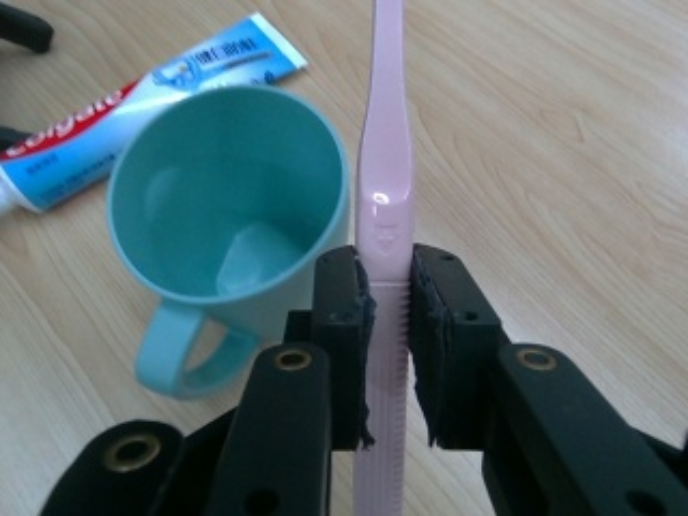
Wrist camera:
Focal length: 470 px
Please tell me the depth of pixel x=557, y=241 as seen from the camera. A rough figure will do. 10 in
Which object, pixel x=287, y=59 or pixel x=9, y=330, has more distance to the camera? Pixel x=287, y=59
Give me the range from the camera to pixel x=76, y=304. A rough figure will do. 10 in
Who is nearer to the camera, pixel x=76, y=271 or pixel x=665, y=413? Pixel x=665, y=413
